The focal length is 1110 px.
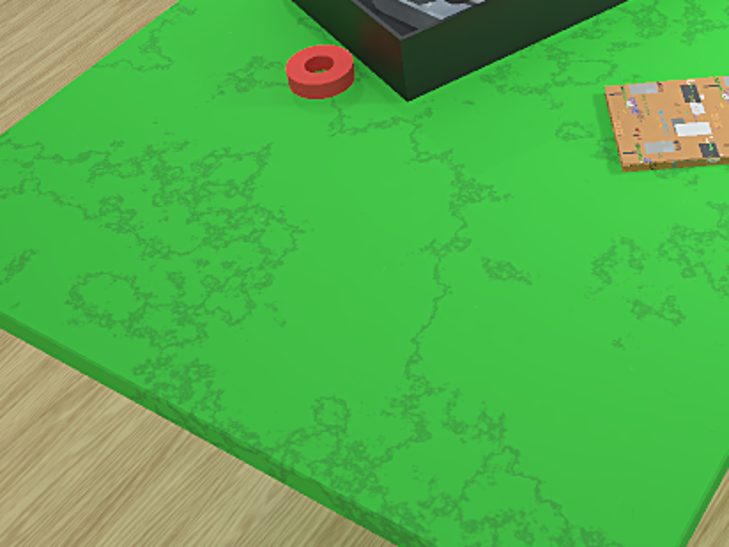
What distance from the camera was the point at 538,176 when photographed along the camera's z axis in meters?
1.03

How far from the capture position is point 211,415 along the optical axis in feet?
2.88

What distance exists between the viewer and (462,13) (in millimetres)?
1101

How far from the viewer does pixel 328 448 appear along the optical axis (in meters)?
0.84

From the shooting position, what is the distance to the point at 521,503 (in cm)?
78.8

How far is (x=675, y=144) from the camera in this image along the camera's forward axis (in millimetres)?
1025

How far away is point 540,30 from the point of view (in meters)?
1.17
